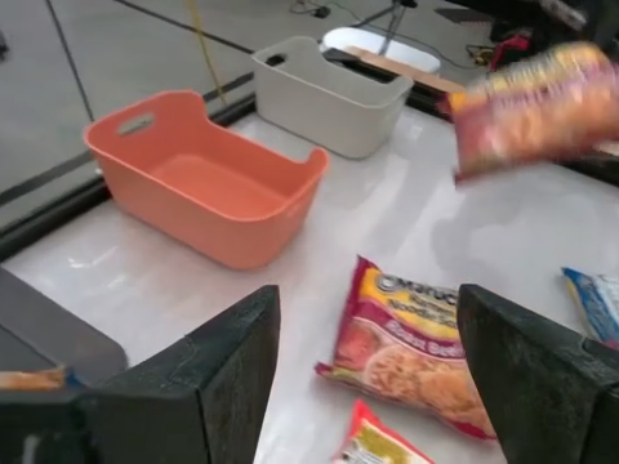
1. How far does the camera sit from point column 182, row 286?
I'd estimate 0.375 meters.
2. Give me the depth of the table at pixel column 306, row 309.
I'd estimate 0.373 meters.
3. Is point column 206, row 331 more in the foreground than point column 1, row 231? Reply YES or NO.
YES.
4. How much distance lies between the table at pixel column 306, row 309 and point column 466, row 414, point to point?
I'd say 0.154 meters.
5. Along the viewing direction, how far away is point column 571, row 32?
The depth is 0.360 meters.
